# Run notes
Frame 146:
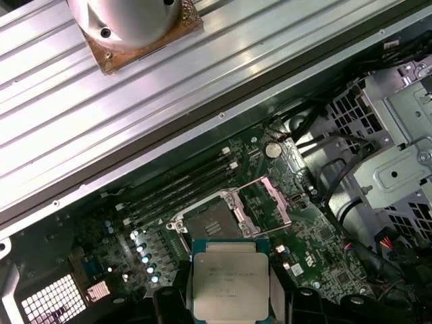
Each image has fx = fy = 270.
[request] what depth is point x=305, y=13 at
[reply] Roughly 37.9 cm
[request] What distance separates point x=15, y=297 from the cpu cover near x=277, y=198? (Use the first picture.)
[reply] Roughly 24.7 cm
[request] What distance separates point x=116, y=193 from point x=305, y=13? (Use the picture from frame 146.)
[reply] Roughly 35.8 cm
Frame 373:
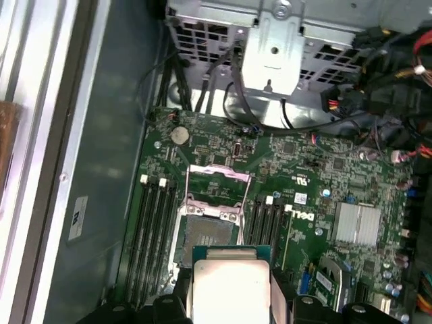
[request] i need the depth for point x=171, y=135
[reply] Roughly 29.9 cm
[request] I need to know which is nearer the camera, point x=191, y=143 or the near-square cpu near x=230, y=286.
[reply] The near-square cpu near x=230, y=286
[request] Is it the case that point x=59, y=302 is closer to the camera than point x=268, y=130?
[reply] Yes
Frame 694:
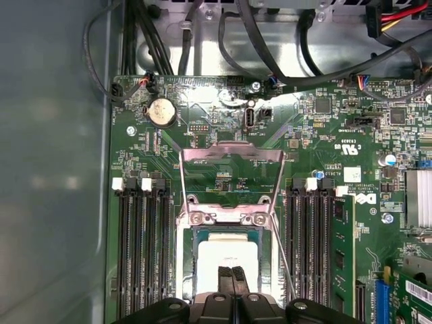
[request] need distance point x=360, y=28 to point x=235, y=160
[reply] Roughly 15.5 cm
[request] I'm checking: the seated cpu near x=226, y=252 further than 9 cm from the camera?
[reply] Yes
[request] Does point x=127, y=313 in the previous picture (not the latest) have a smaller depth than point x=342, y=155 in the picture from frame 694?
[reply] Yes
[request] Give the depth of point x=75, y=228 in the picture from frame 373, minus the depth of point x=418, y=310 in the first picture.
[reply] -9.7 cm
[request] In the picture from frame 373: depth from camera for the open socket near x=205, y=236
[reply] Roughly 29.4 cm
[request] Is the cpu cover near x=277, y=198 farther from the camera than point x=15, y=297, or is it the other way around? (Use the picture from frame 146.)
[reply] The cpu cover near x=277, y=198
